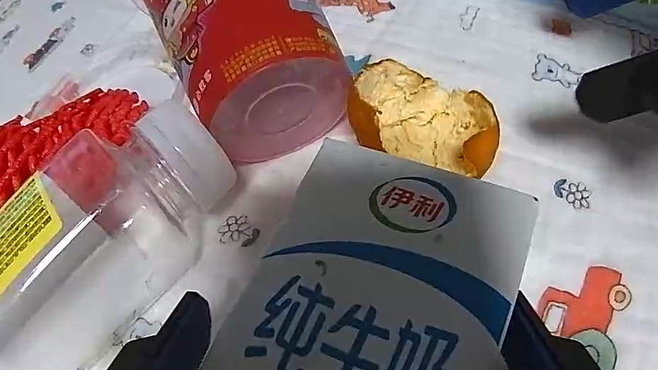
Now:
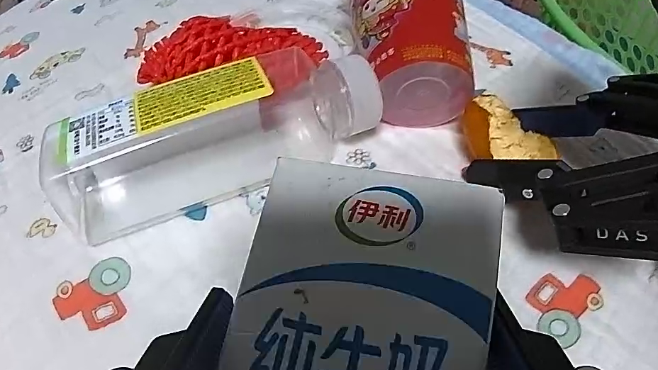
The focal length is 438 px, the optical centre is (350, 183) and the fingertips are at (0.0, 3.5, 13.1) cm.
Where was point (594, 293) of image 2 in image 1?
[616, 286]
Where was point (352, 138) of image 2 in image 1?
[218, 206]
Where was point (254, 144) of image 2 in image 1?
[104, 264]
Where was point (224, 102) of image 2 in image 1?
[15, 265]
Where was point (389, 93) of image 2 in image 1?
[233, 128]
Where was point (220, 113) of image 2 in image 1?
[18, 280]
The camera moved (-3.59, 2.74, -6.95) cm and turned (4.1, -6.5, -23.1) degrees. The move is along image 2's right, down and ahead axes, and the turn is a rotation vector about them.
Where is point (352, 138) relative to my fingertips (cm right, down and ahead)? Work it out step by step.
In image 1: (218, 206)
Lens distortion: small
Corrected for the turn = (218, 206) rotated by (-4.1, 6.5, 23.1) degrees = (265, 193)
Disparity in x = 265 - 352 = -87 px
Pixels from centre = 265 - 350 = -85 px
Depth = (focal length * move right - pixels from centre * move ahead) / disparity = (438 * (-3.59) - (-85) * (-6.95)) / (-87) = (-1572.42 - 590.75) / (-87) = -2163.17 / (-87) = 24.9 cm
Right of the camera = (x - centre x) * depth / focal length = (352 - 350) * 24.9 / 438 = 0.1 cm
Down from the camera = (y - centre y) * depth / focal length = (138 - 183) * 24.9 / 438 = -2.6 cm
From the fingertips = (right, down, depth) - fingertips = (0.1, -2.6, 24.9) - (0.0, 3.5, 13.1) = (0.1, -6.1, 11.8) cm
Would the fingertips close on that exact spot? no
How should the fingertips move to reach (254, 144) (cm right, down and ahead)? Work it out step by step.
In image 1: (104, 264)
Lens distortion: too large to triangulate
Depth by eye: about 20.7 cm
Right of the camera = (x - centre x) * depth / focal length = (254 - 350) * 20.7 / 438 = -4.5 cm
Down from the camera = (y - centre y) * depth / focal length = (144 - 183) * 20.7 / 438 = -1.8 cm
From the fingertips = (right, down, depth) - fingertips = (-4.5, -1.8, 20.7) - (0.0, 3.5, 13.1) = (-4.5, -5.3, 7.6) cm
Would the fingertips close on that exact spot? no
